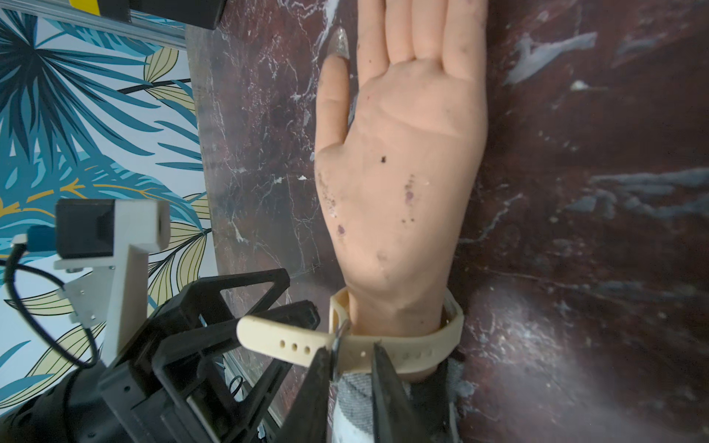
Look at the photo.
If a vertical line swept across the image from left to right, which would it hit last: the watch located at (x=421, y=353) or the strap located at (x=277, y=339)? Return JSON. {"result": "the watch"}
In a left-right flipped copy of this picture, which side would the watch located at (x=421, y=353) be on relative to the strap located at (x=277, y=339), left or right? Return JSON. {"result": "left"}
